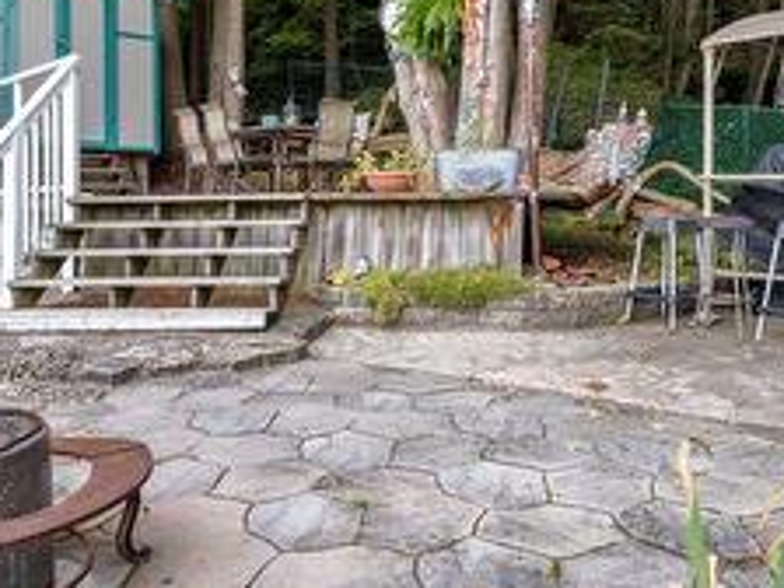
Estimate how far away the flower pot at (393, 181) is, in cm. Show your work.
Opposite edges: (363, 181), (416, 181)
True size ≈ 36.3 cm
Apparent size = 416 - 363 = 53 px
Focal length ≈ 900 px
Depth = focal length · true size / apparent size = 900 · 36.3 / 53 = 616.4 cm
